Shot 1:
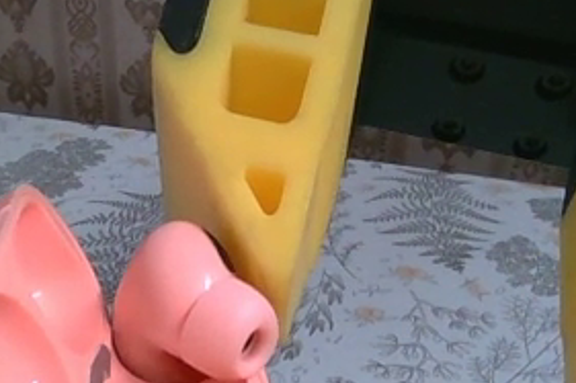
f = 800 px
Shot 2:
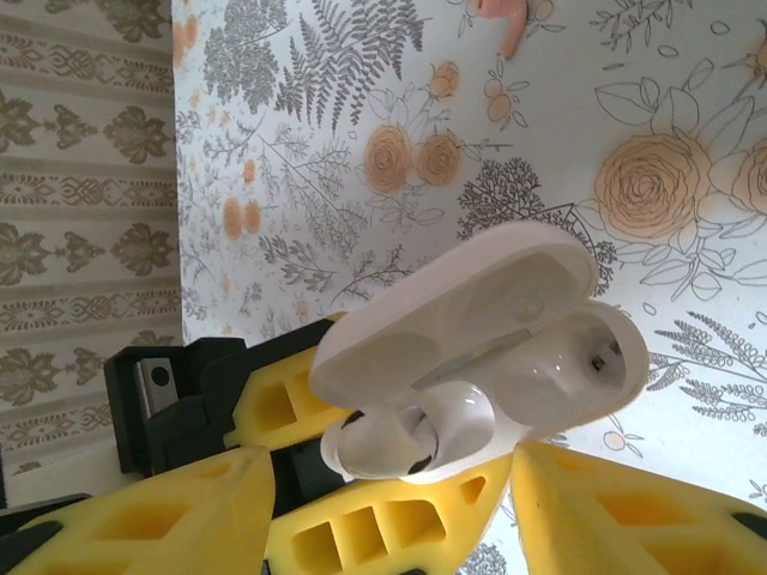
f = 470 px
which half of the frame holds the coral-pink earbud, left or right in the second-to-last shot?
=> Left
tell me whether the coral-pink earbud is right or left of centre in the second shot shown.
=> Right
